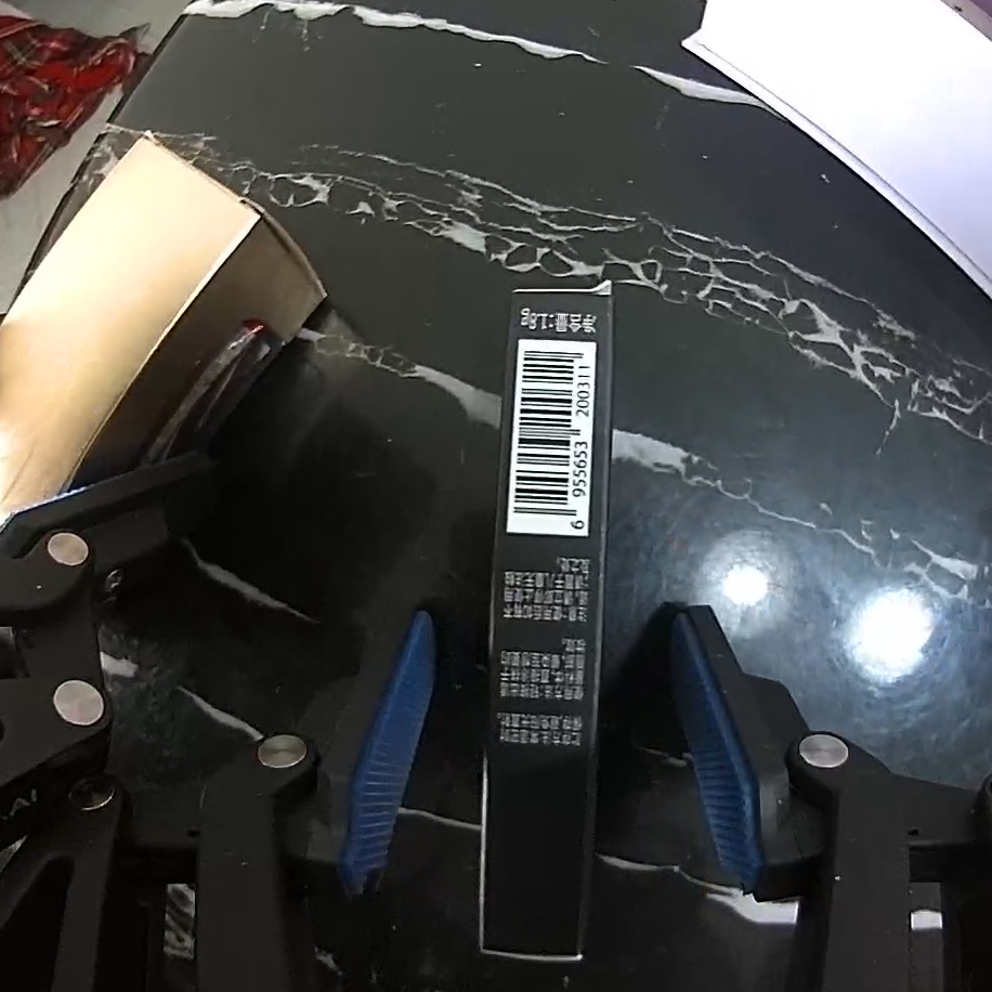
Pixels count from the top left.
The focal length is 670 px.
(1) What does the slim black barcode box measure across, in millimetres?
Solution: around 17 millimetres
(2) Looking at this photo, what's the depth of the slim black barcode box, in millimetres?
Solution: around 102 millimetres
